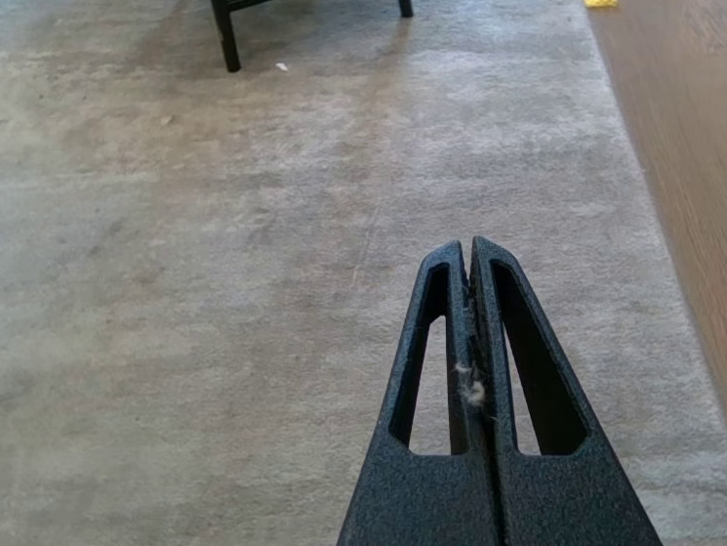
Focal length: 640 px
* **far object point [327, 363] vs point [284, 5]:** point [284, 5]
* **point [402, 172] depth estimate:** 42.1 in
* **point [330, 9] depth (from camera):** 56.7 in
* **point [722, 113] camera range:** 42.9 in
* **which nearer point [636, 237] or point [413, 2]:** point [636, 237]
